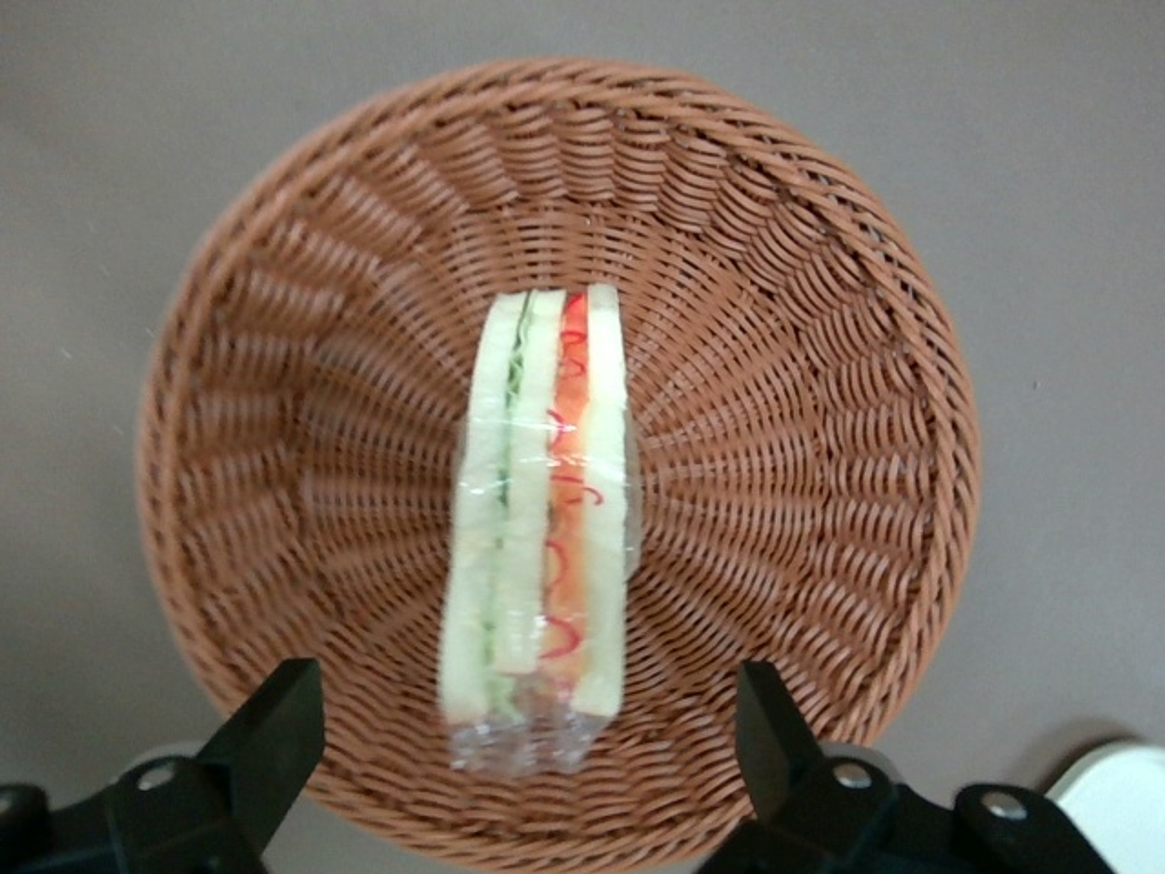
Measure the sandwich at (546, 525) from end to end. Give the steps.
Actual span: about 15.4 cm
Edges: (522, 772), (569, 294)
Span in pixels = sqrt((569 - 522)^2 + (772 - 294)^2) = 480 px
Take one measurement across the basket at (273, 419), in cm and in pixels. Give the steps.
Actual span: about 29.1 cm
Edges: (209, 691), (902, 234)
Span in pixels = sqrt((902 - 209)^2 + (691 - 234)^2) = 830 px
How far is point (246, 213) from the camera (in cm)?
22.9
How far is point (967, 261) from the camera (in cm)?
28.8
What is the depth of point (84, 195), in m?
0.279
